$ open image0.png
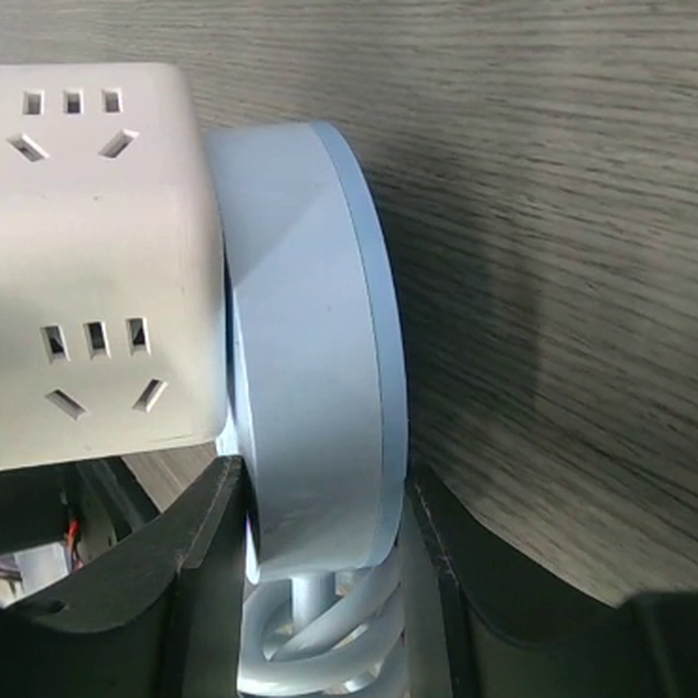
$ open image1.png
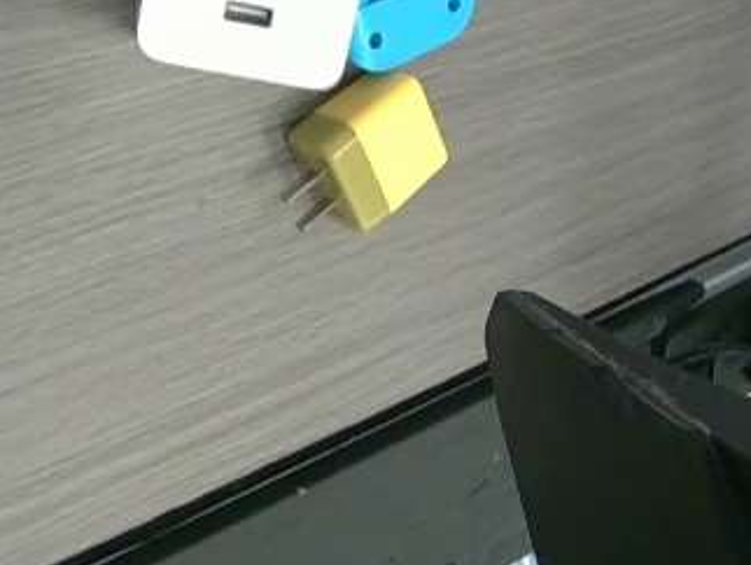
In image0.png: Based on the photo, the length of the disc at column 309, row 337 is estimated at 8.6 cm.
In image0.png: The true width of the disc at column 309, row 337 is 2.8 cm.
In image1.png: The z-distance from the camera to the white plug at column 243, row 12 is 23.1 cm.
